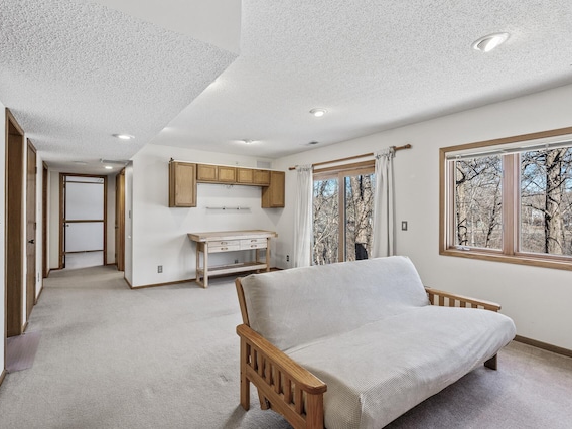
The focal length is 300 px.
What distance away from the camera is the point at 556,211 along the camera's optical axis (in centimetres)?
292

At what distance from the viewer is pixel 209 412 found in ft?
6.17

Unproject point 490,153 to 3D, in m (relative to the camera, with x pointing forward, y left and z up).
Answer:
(3.17, -2.11, 0.63)

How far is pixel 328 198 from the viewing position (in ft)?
17.6

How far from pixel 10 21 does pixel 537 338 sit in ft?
14.2

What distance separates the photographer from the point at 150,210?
16.1ft

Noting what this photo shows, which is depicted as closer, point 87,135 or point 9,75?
point 9,75

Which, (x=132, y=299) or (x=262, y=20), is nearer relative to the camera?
(x=262, y=20)

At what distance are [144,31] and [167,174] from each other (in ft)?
13.3

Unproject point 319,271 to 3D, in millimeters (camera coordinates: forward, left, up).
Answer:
(2282, -252, -431)

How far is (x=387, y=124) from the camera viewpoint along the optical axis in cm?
389

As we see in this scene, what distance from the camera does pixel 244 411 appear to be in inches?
74.7

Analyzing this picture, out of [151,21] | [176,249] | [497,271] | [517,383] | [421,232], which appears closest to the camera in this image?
[151,21]

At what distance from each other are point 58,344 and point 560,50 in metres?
4.74

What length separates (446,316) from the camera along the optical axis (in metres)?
2.31

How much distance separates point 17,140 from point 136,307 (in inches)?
91.0

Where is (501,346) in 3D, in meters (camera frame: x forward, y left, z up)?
(2.22, -1.55, -0.96)

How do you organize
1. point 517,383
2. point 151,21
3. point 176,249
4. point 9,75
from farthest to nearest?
1. point 176,249
2. point 517,383
3. point 9,75
4. point 151,21

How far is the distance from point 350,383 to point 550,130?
2.95 meters

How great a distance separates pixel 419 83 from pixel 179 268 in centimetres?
448

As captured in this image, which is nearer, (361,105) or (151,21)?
(151,21)

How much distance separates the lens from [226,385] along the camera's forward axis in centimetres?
219

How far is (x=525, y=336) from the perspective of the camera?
116 inches
